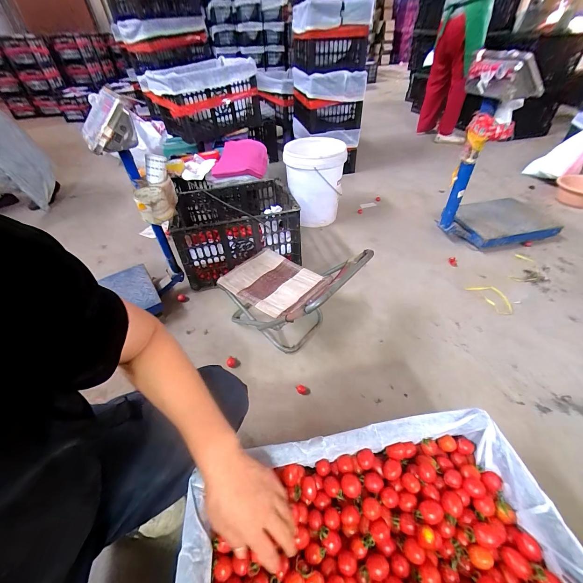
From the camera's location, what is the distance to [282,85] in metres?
1.877

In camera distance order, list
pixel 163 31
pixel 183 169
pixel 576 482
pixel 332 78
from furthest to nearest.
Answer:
pixel 163 31 → pixel 332 78 → pixel 183 169 → pixel 576 482

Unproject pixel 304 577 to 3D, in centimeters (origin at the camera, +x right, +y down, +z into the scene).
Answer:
(1.8, 38.4, 36.5)

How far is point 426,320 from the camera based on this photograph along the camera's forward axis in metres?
0.949

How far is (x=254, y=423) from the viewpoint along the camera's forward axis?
0.748 m

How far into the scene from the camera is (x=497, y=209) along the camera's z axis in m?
1.319

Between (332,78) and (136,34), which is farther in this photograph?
(136,34)

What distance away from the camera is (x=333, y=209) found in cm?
145.5

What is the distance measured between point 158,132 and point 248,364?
1971 millimetres

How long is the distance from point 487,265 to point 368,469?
108.4 cm

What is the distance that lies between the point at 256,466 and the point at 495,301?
103.2 cm

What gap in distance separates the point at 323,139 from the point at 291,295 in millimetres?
912

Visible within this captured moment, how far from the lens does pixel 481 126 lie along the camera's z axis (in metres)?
0.971

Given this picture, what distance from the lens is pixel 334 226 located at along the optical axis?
1.455 metres

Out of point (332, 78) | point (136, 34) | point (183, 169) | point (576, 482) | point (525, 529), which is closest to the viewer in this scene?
point (525, 529)

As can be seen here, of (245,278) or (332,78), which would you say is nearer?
(245,278)

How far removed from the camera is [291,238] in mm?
1116

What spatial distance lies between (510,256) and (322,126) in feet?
4.553

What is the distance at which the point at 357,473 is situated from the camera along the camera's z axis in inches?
17.96

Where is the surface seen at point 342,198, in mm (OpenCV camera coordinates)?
(331, -600, 1761)

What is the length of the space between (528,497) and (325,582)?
1.003ft

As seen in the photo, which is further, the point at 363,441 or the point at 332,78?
the point at 332,78

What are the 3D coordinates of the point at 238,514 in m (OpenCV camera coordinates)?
(-0.064, 0.268, 0.328)
